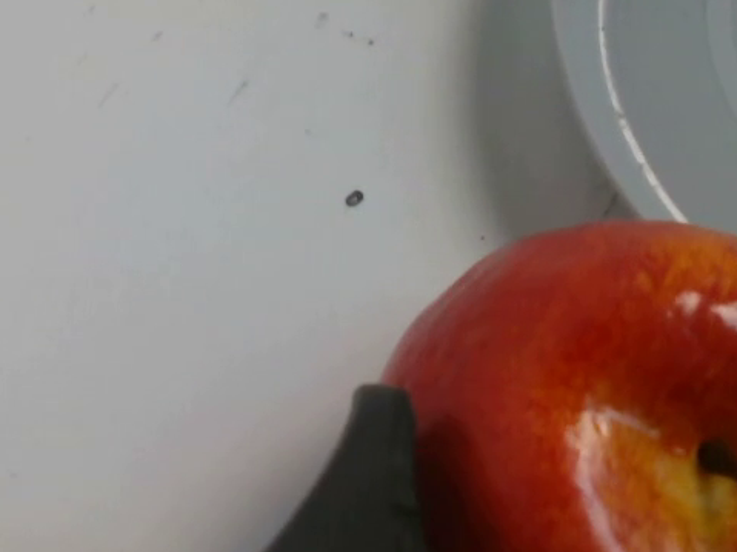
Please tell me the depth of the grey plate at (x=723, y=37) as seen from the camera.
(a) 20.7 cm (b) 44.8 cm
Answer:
(a)
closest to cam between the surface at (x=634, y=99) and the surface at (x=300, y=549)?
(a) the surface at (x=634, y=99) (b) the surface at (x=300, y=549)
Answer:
(b)
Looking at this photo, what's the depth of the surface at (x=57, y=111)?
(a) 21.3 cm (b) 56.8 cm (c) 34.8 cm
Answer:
(a)
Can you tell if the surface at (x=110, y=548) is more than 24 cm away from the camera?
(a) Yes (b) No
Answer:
(b)
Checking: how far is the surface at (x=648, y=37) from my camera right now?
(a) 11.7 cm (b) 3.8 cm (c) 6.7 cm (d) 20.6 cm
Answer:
(d)
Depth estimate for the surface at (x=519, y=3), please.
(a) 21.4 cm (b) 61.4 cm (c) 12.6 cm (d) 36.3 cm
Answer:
(a)
